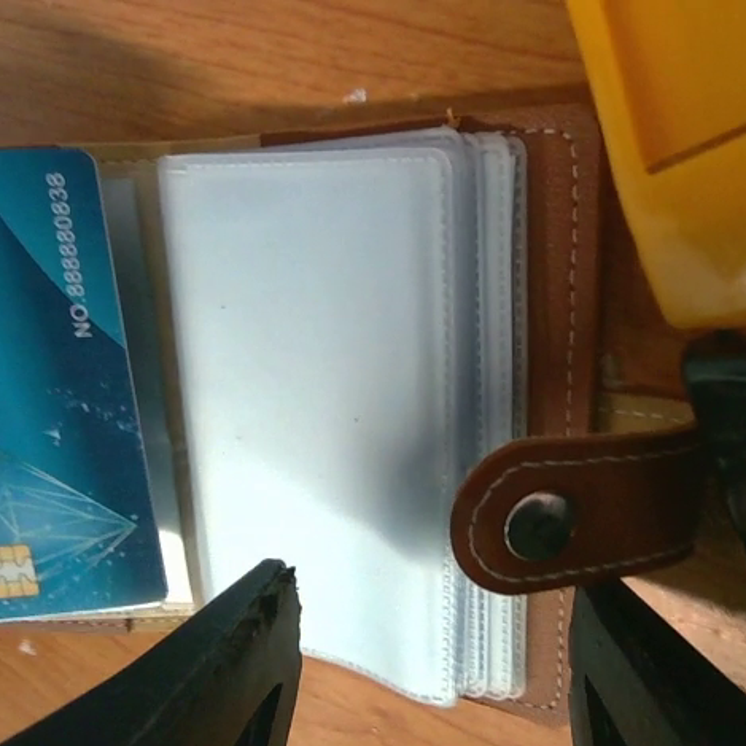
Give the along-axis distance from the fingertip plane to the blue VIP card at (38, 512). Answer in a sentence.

In the gripper's forward direction, the gap from the tips to the blue VIP card at (38, 512) measures 0.7 inches.

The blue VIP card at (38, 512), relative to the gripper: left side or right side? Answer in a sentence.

For alignment with the blue VIP card at (38, 512), the direction of travel is left.

